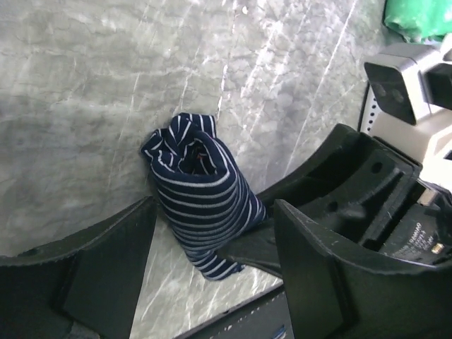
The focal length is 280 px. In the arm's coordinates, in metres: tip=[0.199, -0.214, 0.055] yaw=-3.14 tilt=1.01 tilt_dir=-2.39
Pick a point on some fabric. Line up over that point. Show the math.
Fabric: at (210, 206)
Going straight down, the gripper lands at: (211, 203)
Error right in the image ≈ -0.001 m
Error up in the image ≈ -0.002 m
Image right, in the arm's axes = (cos(yaw), sin(yaw)) = (cos(-3.14), sin(-3.14)) = (-1.000, -0.002)
Image up, in the arm's axes = (-sin(yaw), cos(yaw)) = (0.002, -1.000)
Move = error right · image right + error up · image up = -0.001 · (-1.000, -0.002) + (-0.002) · (0.002, -1.000) = (0.001, 0.002) m
Goal = tip + move = (0.199, -0.214) + (0.001, 0.002) = (0.200, -0.212) m
Length of the move = √(0.001² + 0.002²) = 0.002 m
Lined up before moving (within 0.02 m)? 0.002 < 0.02, so yes
